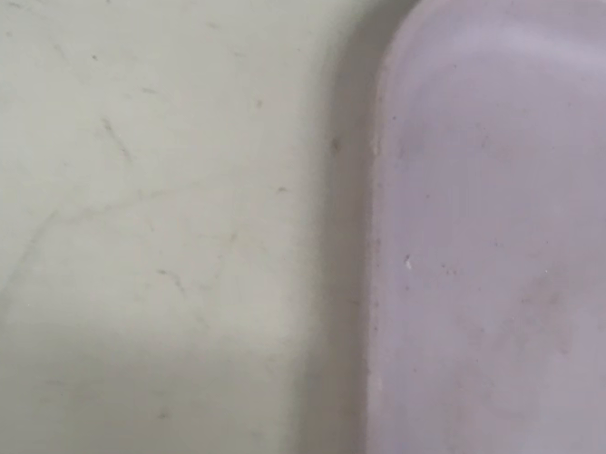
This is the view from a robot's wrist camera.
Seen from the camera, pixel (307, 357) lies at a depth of 10 centimeters.
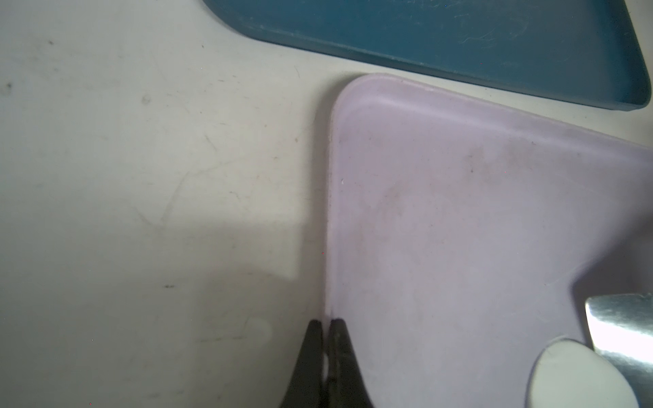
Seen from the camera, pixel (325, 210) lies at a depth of 10 centimeters.
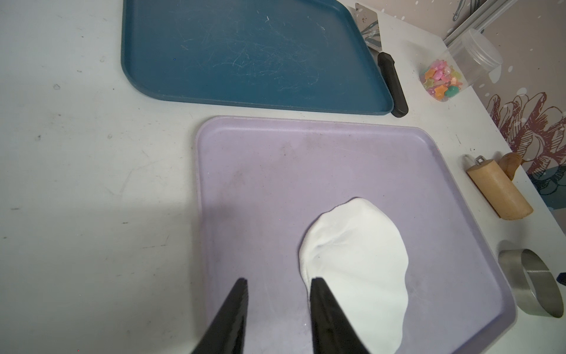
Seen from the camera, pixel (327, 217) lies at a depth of 21 centimeters.
